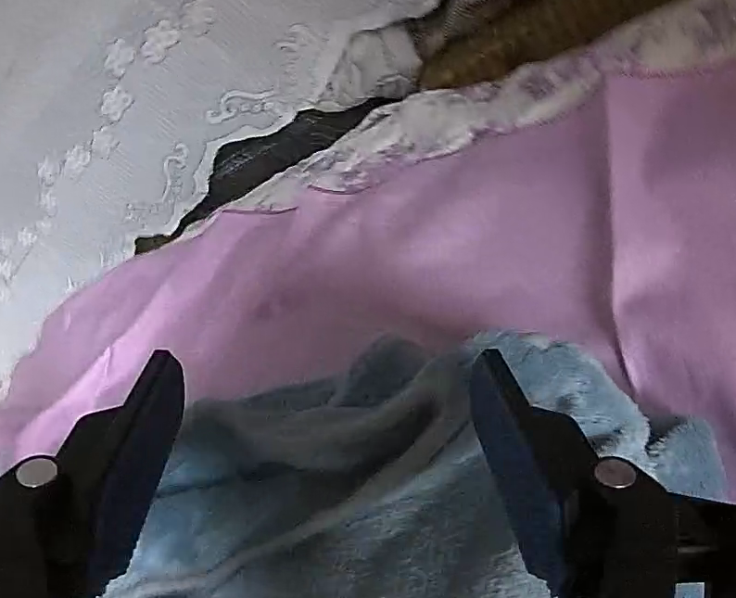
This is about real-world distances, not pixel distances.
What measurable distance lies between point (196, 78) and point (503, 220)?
1.346ft

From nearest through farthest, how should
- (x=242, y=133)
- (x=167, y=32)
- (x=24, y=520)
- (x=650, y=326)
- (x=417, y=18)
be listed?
1. (x=24, y=520)
2. (x=650, y=326)
3. (x=417, y=18)
4. (x=167, y=32)
5. (x=242, y=133)

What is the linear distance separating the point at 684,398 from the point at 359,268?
0.206 m

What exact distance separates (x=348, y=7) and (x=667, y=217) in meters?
0.344

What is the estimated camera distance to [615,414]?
0.160 meters

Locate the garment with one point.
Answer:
(326,559)

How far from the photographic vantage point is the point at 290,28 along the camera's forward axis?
471 millimetres

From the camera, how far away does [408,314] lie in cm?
29.4

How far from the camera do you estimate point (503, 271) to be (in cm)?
26.2

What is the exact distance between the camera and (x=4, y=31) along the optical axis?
0.521 metres

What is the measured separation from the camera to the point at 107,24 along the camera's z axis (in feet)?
1.664

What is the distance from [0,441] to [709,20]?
801 mm

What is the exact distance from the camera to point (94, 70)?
55.4cm

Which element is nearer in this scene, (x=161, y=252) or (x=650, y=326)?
(x=650, y=326)

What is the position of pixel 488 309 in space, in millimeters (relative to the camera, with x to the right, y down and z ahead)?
(55, 5, 259)

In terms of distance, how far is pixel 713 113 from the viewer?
0.205 meters

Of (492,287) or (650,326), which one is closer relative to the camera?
(650,326)

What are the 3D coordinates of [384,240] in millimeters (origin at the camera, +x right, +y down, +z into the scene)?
(9, -34, 330)
